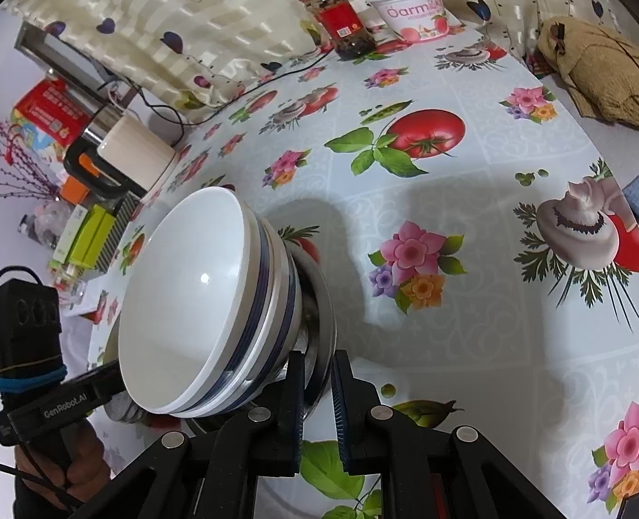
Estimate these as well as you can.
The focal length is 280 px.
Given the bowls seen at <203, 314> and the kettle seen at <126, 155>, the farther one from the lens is the kettle.
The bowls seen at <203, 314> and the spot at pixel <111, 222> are 0.638 m apart.
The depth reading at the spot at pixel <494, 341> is 0.113 m.
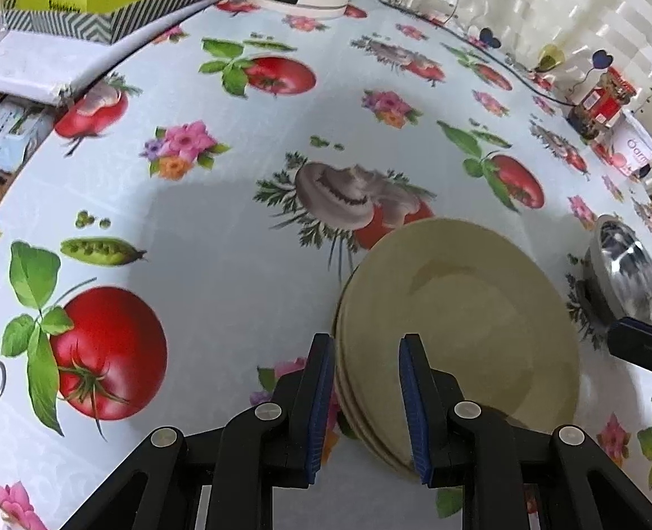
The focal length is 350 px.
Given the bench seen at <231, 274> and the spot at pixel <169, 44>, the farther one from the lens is the spot at pixel <169, 44>.
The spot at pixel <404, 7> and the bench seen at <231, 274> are 0.582 m apart.
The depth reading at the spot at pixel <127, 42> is 0.255 m.
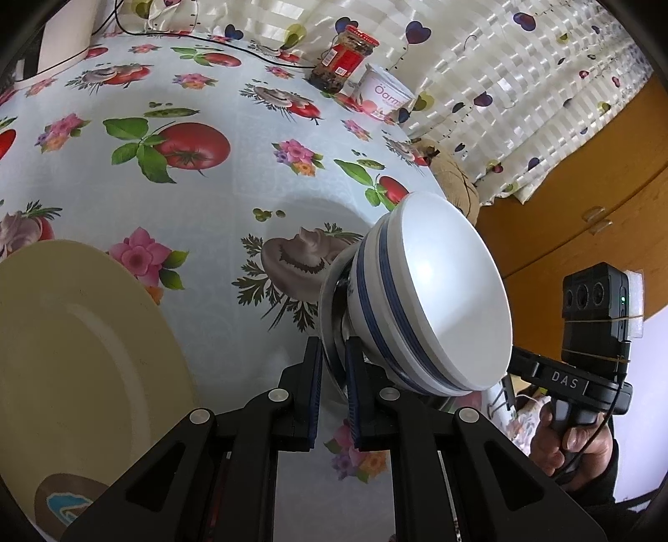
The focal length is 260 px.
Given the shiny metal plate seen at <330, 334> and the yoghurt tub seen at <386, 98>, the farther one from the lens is the yoghurt tub.
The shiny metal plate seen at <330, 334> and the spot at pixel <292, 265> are 0.064 m apart.
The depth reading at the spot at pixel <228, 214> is 0.163 m.
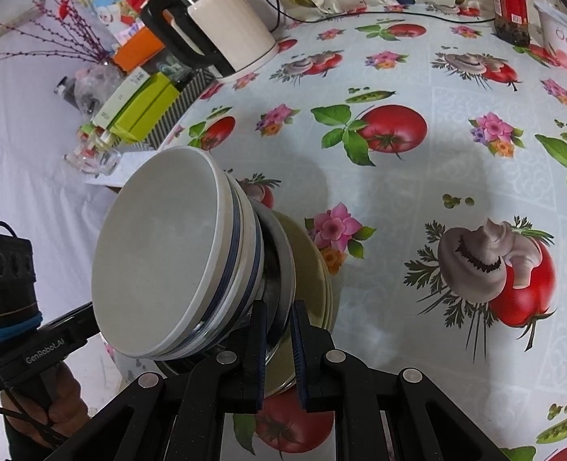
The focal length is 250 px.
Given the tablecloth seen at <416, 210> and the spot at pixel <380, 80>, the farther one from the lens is the spot at pixel <380, 80>.
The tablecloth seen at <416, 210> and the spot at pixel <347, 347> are 0.108 m apart.
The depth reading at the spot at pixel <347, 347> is 0.149 m.
